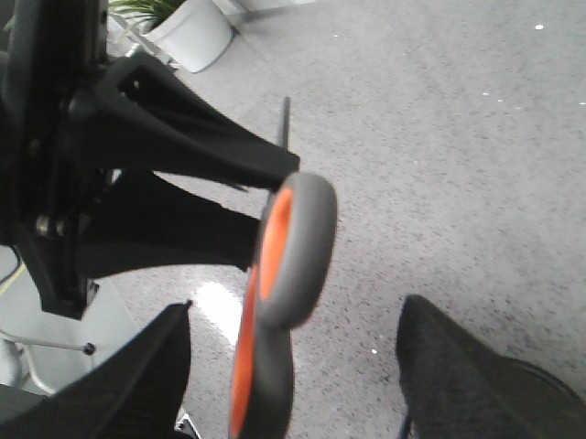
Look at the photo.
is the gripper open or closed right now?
partly closed, with a gap between the fingers
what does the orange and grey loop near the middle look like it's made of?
plastic, by the look of it
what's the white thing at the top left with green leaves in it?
it's a plant pot with a green plant in it.
what depth is pixel (171, 368) at
Report lengths in inches. Digits only.
3.8
